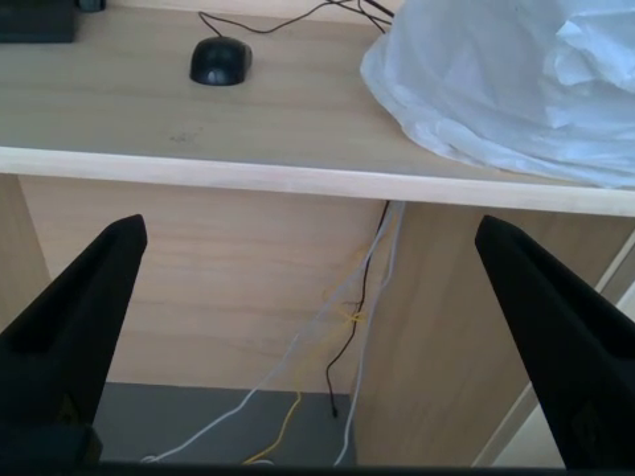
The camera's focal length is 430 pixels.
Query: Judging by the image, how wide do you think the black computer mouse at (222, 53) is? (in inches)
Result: Roughly 2.0 inches.
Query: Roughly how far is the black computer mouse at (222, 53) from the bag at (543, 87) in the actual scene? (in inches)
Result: Around 10.1 inches, point to point.
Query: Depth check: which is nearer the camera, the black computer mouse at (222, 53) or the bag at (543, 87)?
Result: The nearer one is the bag.
